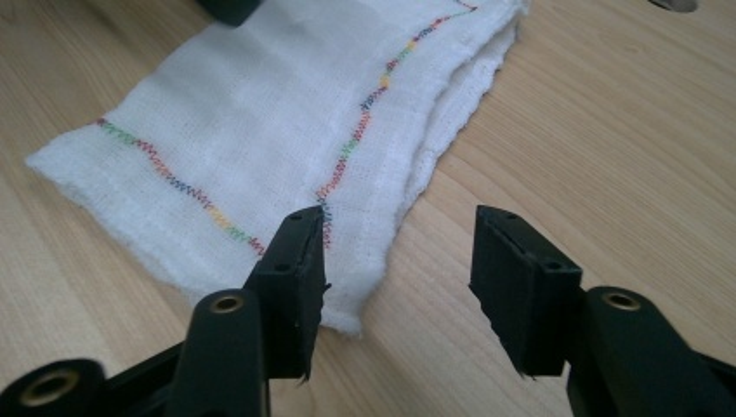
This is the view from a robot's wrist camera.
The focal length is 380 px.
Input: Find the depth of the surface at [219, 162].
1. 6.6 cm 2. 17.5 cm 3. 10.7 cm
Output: 2
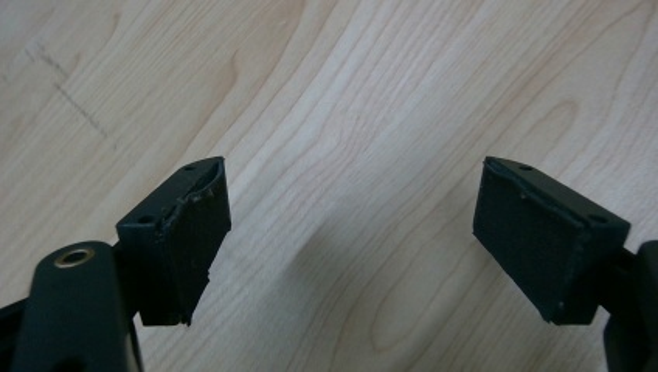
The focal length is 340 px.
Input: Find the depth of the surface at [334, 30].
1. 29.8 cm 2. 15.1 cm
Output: 2
